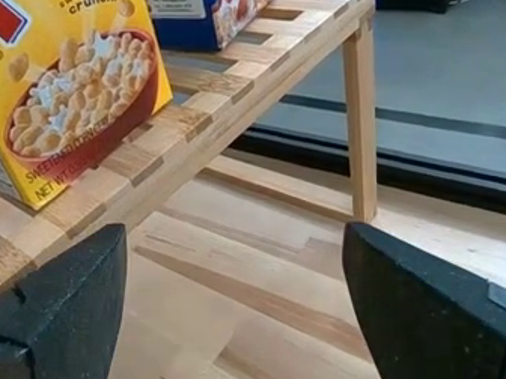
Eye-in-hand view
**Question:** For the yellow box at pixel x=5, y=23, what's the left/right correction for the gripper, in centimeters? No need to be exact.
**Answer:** I'd say 6 centimeters to the left.

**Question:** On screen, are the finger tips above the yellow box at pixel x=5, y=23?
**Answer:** No.

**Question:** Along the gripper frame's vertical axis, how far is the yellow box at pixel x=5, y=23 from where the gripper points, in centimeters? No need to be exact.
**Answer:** Move 4 centimeters up.

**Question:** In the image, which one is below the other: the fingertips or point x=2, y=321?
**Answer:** Point x=2, y=321 appears below the fingertips in the image.

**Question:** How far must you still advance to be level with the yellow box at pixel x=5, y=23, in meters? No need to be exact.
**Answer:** 0.05 meters along the approach axis.

